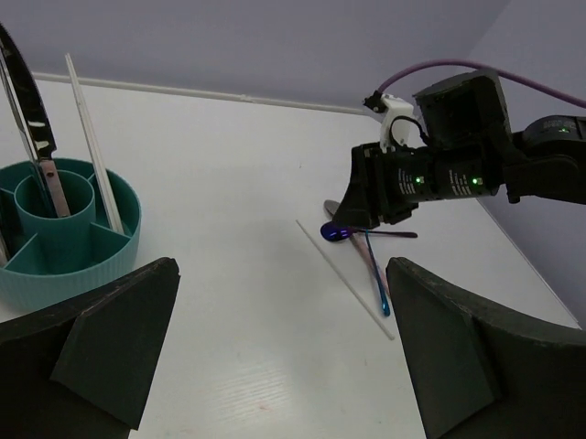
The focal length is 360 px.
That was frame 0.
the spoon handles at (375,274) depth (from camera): 56.6 cm.
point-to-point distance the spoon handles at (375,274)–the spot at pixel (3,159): 54.0 cm.
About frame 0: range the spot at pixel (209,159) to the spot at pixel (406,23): 54.5 cm.
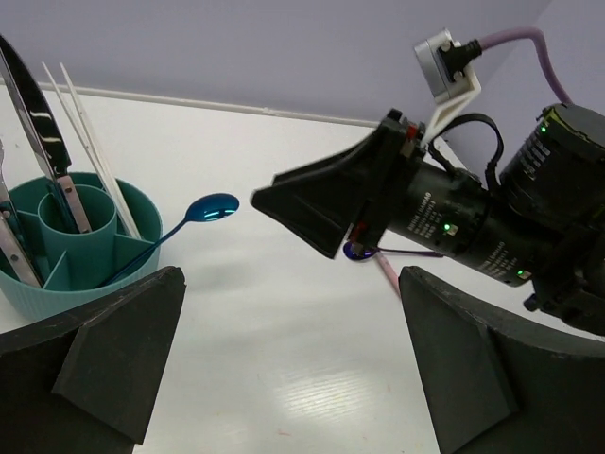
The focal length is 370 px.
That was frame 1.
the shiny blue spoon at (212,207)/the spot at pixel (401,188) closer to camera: The spot at pixel (401,188).
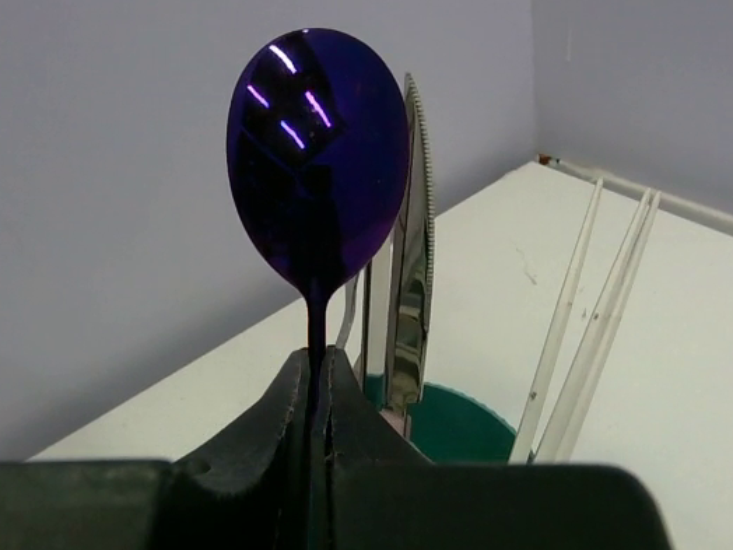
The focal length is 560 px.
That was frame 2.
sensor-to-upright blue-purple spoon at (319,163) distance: 11.2 cm.
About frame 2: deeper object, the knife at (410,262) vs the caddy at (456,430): The caddy.
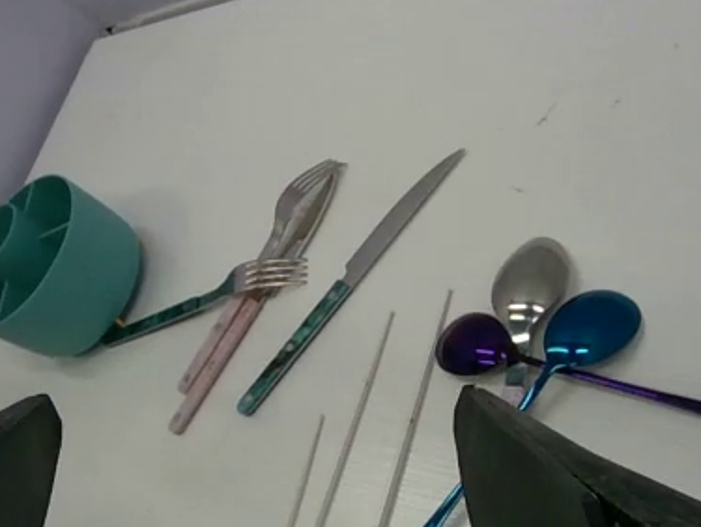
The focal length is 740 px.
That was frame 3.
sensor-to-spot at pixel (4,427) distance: 11.5 cm.
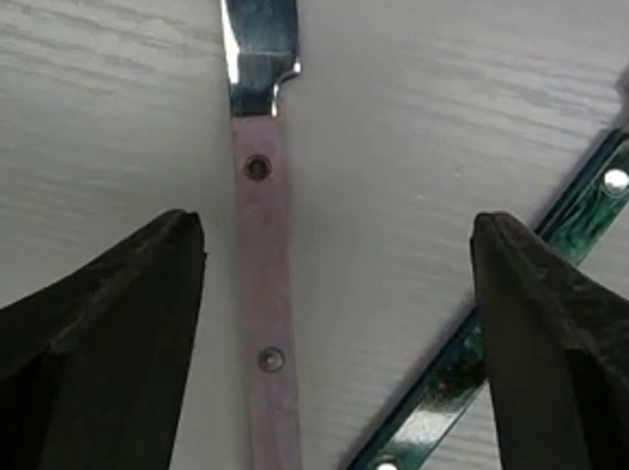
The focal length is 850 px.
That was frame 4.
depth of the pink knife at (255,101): 19.7 cm.
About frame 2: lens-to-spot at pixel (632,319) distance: 38.2 cm.
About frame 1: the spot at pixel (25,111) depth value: 29.6 cm.
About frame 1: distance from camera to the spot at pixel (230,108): 74.1 cm.
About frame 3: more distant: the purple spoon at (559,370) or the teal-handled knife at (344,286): The teal-handled knife.
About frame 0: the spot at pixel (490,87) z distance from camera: 30.5 cm.
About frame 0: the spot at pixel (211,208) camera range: 53.6 cm.
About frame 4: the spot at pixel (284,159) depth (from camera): 20.3 cm.
